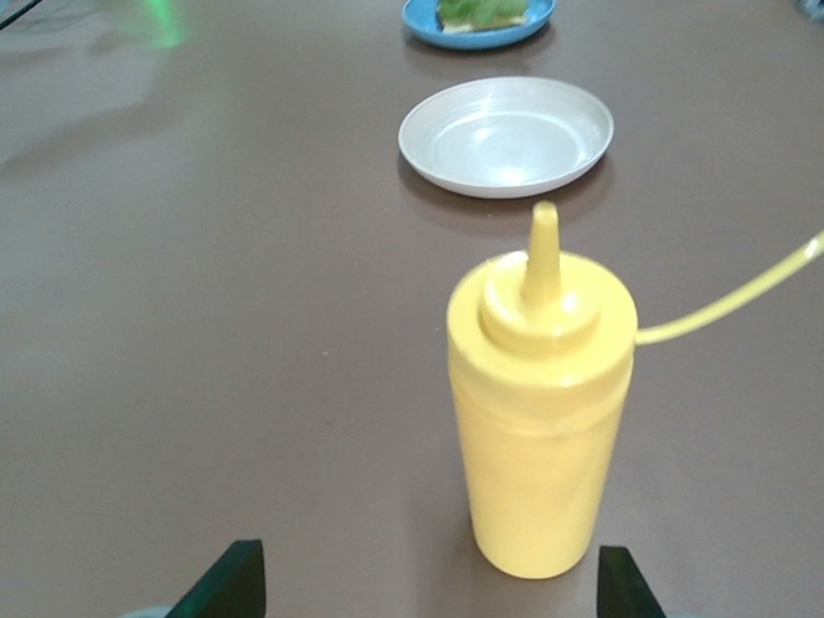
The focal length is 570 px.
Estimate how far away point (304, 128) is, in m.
0.597
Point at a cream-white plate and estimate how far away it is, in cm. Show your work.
Pixel: (494, 137)
Opposite edges: (398, 137), (611, 137)
Size in the image = 611 − 398 = 213 px
True size ≈ 19.7 cm
Depth = focal length × true size / size in the image = 570 × 19.7 / 213 = 52.7 cm
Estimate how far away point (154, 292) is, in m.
0.446
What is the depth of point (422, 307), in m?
0.413
